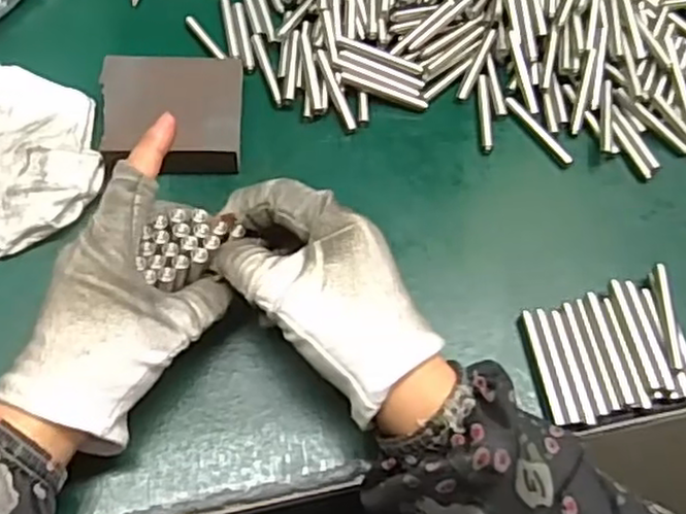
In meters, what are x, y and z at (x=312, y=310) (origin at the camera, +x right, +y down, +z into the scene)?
(-0.013, 0.021, 0.307)

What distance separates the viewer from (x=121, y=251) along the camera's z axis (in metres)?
0.314

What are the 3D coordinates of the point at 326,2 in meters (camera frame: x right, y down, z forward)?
(-0.011, -0.172, 0.453)

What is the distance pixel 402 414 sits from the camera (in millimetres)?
309

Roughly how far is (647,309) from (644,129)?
0.128 m

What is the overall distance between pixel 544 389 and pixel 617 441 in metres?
1.030

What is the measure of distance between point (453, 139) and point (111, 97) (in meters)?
0.208

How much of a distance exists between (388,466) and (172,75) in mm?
246

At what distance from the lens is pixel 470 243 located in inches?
16.20

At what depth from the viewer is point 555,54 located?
1.484 ft

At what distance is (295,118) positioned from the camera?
432 mm

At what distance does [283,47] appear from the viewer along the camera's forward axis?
0.450 m

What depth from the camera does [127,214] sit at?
316mm

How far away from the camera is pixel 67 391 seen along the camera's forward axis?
0.301 m

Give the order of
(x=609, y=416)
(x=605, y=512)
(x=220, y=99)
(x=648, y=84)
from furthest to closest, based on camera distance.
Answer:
(x=648, y=84), (x=220, y=99), (x=609, y=416), (x=605, y=512)

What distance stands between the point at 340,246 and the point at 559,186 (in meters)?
0.183

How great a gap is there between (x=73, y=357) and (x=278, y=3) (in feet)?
0.916

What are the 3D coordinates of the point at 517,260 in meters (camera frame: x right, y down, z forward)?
(0.100, 0.000, 0.407)

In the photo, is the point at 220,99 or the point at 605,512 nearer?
the point at 605,512

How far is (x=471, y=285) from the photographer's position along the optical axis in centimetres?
39.9

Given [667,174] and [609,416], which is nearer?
[609,416]

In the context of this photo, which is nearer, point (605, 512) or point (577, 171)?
point (605, 512)

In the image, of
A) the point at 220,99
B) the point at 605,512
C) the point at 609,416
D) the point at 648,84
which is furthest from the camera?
the point at 648,84
